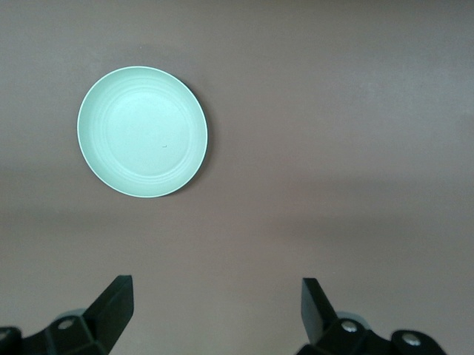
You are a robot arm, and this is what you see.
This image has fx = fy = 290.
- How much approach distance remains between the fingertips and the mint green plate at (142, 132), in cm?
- ~36 cm
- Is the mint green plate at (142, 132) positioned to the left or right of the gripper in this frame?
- left
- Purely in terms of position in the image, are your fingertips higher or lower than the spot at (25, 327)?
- higher
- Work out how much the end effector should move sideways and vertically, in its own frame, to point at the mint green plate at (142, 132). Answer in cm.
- left: 16 cm, up: 10 cm
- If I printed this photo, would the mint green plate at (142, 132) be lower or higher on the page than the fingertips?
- higher
